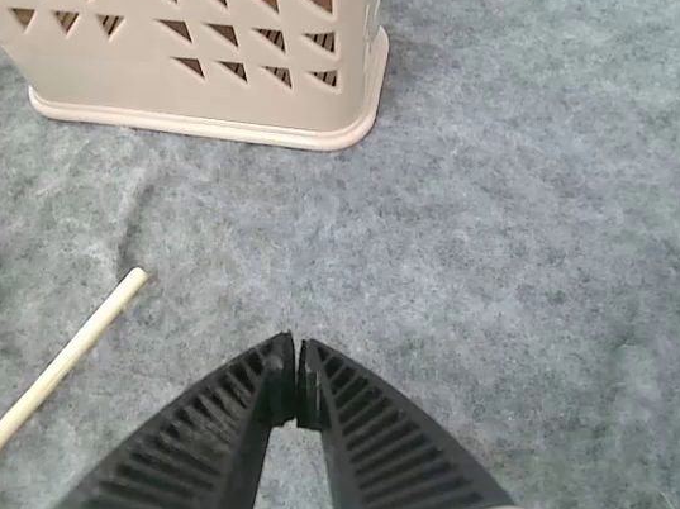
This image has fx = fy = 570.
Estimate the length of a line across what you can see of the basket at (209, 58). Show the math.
Physical span: about 14.3 cm
Opposite edges: (1, 47), (388, 47)
Span in the image = 388 - 1 = 387 px
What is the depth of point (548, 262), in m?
0.190
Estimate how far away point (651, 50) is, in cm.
22.8
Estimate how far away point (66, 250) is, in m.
0.200
